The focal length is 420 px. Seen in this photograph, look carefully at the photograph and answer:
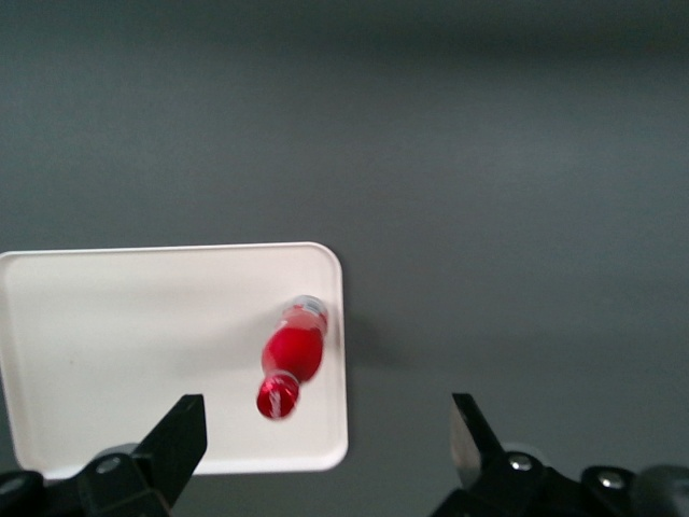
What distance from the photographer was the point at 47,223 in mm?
435

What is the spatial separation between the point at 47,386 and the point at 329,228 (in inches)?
14.42

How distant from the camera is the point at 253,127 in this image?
1.395 feet

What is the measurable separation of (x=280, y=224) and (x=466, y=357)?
256 mm

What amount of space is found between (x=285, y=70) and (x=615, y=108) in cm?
34.6

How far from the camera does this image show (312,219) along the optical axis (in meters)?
0.44

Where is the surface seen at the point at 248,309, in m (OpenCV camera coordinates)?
(-0.111, 0.056, 0.456)

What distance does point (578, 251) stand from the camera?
0.46 m

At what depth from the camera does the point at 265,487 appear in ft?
1.61

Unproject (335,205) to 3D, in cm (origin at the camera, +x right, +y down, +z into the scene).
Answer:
(-1.5, -5.7, 44.0)

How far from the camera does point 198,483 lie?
0.49 metres

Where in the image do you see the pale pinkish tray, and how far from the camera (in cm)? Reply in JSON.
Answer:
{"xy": [129, 345], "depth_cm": 45.9}

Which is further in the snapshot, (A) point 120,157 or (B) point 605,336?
(B) point 605,336

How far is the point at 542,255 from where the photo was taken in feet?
1.49

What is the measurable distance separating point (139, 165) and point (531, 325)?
459 mm

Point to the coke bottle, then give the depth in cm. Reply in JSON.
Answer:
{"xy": [294, 353], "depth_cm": 32.7}

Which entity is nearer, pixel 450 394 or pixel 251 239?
pixel 251 239

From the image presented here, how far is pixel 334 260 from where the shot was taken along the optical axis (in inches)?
17.59
